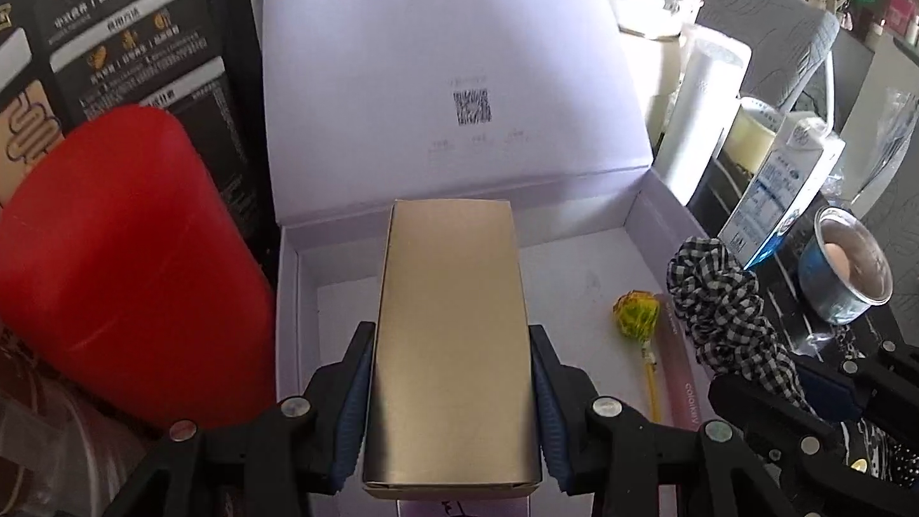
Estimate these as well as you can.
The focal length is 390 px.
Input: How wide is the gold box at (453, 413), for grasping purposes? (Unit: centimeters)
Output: about 4.4 centimeters
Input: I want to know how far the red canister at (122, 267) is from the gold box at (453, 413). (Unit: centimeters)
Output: about 9.8 centimeters
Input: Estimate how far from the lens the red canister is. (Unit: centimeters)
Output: about 7.8 centimeters
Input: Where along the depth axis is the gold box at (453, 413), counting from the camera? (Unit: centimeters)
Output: about 9.3 centimeters
